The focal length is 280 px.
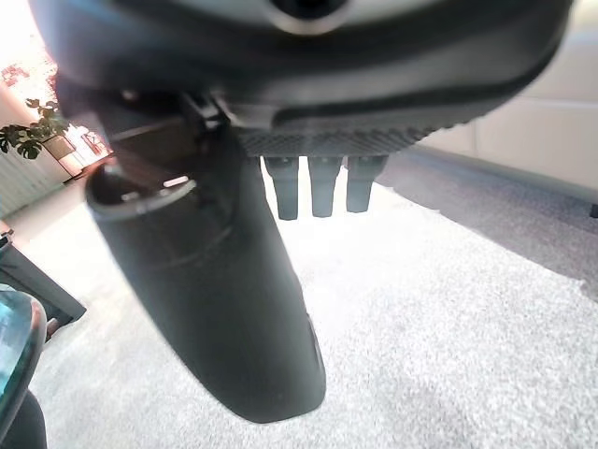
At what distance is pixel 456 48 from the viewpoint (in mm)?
44

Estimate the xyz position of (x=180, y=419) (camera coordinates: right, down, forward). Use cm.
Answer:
(-21.8, 35.0, 53.1)

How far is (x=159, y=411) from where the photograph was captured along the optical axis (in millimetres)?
562

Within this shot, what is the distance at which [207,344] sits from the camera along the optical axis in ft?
0.221

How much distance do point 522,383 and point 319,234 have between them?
0.540 m

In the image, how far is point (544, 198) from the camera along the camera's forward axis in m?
0.608

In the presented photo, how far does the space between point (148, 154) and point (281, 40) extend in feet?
0.106

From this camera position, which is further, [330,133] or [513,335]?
[513,335]

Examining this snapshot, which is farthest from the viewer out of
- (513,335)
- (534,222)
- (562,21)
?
(534,222)

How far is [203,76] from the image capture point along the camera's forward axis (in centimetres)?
4.8

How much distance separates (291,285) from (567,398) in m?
0.471

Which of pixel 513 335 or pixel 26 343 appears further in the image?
pixel 513 335

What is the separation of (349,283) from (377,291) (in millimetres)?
65

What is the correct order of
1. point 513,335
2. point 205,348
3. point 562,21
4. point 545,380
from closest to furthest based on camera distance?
1. point 562,21
2. point 205,348
3. point 545,380
4. point 513,335

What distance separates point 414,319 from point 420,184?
1.496ft

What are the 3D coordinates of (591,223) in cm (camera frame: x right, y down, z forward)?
(55.2, -2.0, 51.7)

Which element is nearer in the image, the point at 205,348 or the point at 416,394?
the point at 205,348

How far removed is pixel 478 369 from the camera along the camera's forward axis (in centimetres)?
40.4

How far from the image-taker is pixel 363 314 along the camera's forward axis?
549mm

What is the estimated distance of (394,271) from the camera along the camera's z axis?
1.982ft

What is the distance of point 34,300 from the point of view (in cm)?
29.1

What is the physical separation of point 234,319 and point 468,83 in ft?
0.217

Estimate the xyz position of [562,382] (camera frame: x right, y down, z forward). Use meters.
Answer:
(0.342, 0.191, 0.355)
